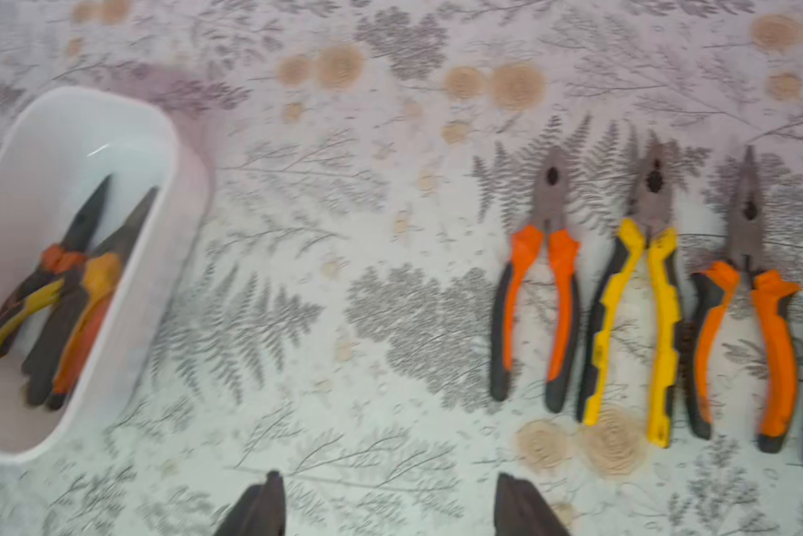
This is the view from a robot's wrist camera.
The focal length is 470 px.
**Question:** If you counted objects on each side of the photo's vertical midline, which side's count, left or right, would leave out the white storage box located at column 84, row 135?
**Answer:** right

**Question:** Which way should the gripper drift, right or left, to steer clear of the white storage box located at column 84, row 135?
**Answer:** right

